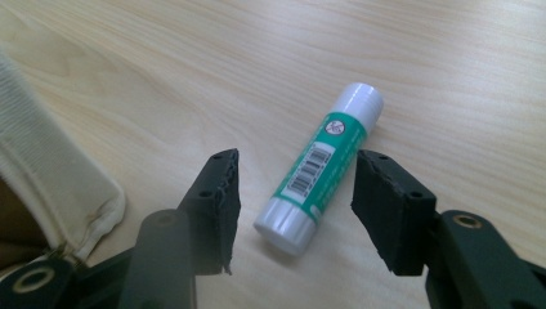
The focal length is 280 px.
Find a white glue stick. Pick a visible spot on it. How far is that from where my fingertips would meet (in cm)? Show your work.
Where the fingertips would meet: pixel (294, 170), depth: about 11.2 cm
White glue stick: pixel (320, 165), depth: about 13.2 cm
Forward = object depth - fingertip depth = 13.2 - 11.2 = 2.0 cm
Right of the fingertips: about 1.3 cm
Down from the fingertips: about -0.1 cm
Straight-line distance = sqrt(forward^2 + right^2 + down^2) = sqrt(2.0^2 + 1.3^2 + (-0.1)^2) = 2.4 cm
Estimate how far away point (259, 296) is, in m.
0.128
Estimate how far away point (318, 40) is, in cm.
21.9
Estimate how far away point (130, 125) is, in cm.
18.3
